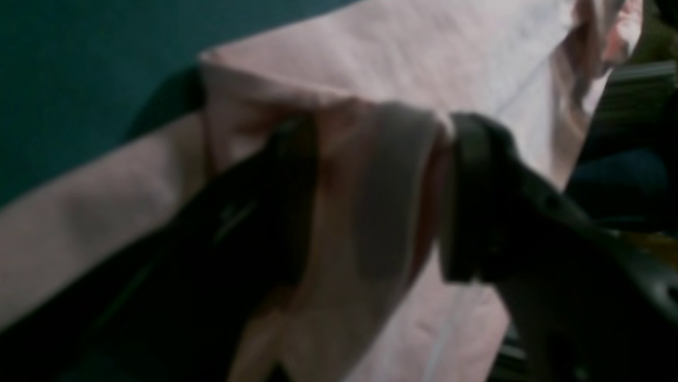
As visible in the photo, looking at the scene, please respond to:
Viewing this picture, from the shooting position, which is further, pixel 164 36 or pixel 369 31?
pixel 369 31

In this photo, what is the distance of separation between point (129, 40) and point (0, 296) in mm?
62

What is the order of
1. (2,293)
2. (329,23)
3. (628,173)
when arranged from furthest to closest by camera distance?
(628,173), (329,23), (2,293)

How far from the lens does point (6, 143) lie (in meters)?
0.09

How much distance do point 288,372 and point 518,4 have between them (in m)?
0.23

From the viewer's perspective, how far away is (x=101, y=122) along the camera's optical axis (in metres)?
0.10

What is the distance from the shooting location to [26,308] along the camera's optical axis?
9.3 centimetres

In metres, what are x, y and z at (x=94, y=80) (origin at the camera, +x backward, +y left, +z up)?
(-0.099, 0.056, 0.026)

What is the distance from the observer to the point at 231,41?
12.1 cm

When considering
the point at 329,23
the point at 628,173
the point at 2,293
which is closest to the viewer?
the point at 2,293

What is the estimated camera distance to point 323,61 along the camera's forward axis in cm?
13.9

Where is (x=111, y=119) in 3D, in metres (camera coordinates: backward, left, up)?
(-0.102, 0.054, 0.017)

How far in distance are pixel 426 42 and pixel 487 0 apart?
65 millimetres

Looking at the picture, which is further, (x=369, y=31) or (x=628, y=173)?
(x=628, y=173)

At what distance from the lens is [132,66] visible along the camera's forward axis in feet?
0.34

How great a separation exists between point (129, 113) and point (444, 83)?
0.13 m

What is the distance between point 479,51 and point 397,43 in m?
0.06

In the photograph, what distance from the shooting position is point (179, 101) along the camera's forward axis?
0.11 metres

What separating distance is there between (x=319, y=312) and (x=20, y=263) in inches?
2.88

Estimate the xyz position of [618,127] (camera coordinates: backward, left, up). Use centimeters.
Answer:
(-80.7, -62.0, 13.9)

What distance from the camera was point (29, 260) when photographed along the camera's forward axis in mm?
93

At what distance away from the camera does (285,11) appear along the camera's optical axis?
0.13m

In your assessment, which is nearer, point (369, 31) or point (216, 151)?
point (216, 151)
